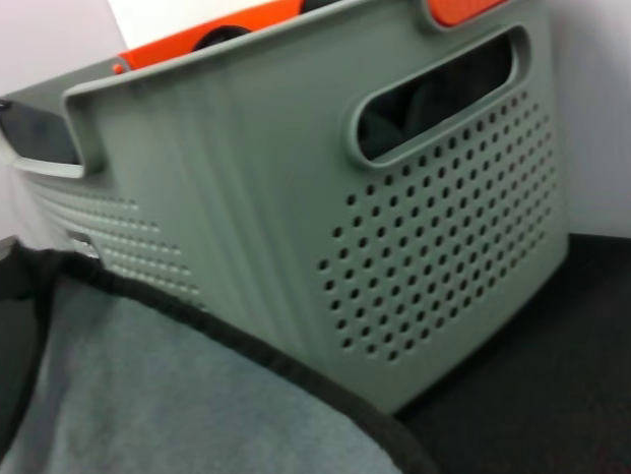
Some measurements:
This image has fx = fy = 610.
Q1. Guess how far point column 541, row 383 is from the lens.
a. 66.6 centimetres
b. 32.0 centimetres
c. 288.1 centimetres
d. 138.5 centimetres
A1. b.

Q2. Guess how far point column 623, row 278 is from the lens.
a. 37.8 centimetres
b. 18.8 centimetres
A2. a.

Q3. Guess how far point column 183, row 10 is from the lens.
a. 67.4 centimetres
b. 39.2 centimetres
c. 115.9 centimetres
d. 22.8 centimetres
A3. a.

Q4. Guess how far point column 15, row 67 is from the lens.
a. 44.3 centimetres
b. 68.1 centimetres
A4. b.

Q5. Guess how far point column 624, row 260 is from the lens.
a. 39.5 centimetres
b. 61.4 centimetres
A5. a.

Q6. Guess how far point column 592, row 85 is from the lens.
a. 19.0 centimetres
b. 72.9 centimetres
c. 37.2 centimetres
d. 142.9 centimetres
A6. c.

